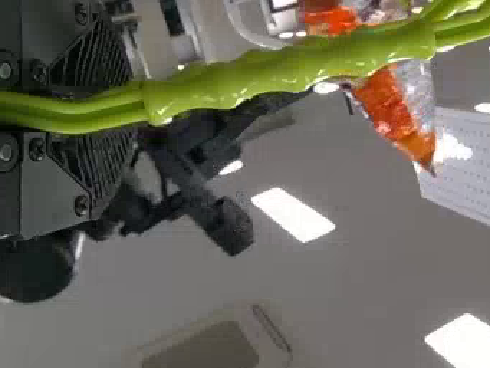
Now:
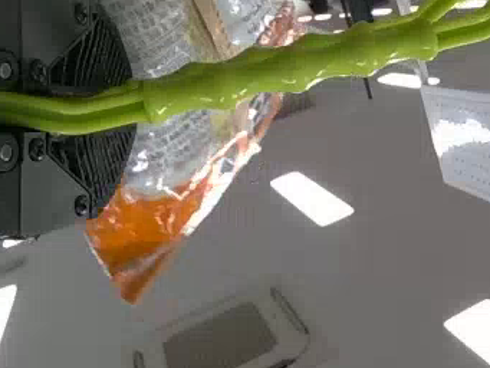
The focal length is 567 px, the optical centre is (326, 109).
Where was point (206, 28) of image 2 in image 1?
moved
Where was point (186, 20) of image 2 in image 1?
moved
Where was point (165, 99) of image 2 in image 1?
moved
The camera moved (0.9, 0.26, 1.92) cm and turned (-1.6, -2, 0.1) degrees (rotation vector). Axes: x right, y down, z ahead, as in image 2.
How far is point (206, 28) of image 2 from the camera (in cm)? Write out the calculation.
Same point in image 1: it moved, so can't triangulate
Depth by eye ≈ 19.8 cm
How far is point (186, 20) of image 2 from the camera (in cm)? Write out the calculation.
Same point in image 1: it moved, so can't triangulate
Depth by eye ≈ 19.1 cm
